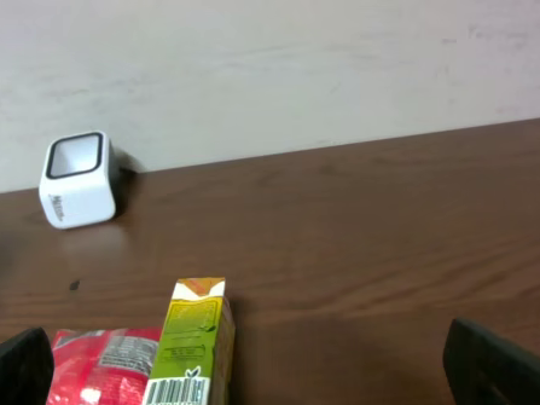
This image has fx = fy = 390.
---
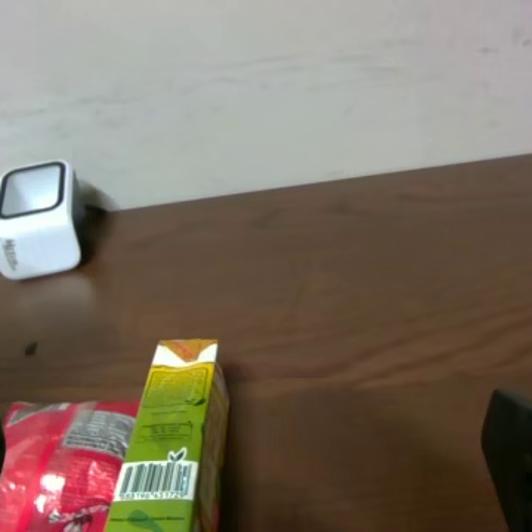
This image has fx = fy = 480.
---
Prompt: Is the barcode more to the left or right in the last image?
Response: Left.

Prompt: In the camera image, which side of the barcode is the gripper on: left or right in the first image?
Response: Right.

